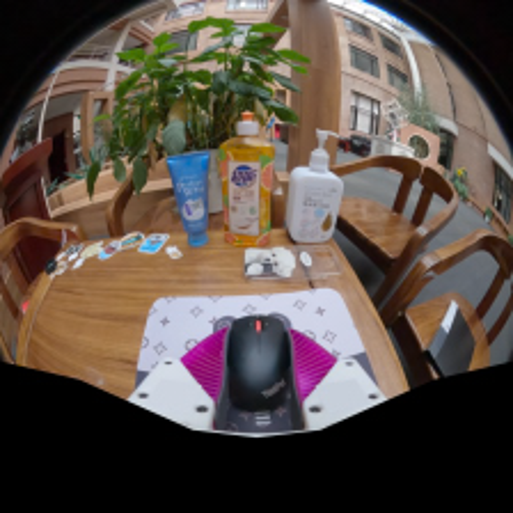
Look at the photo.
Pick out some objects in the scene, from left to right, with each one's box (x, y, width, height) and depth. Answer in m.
- colorful sticker: [80, 240, 23, 19]; 0.337 m
- colorful sticker: [98, 240, 23, 21]; 0.337 m
- wooden chair: [105, 169, 181, 69]; 0.877 m
- colorful sticker: [121, 231, 23, 19]; 0.364 m
- white patterned mouse pad: [135, 289, 241, 98]; 0.216 m
- colorful sticker: [137, 234, 32, 20]; 0.351 m
- colorful sticker: [165, 245, 18, 14]; 0.330 m
- blue squeeze tube: [167, 151, 44, 96]; 0.271 m
- orange dish soap bottle: [218, 112, 57, 135]; 0.260 m
- white pump bottle: [286, 131, 58, 112]; 0.297 m
- wooden chair: [330, 156, 128, 151]; 0.745 m

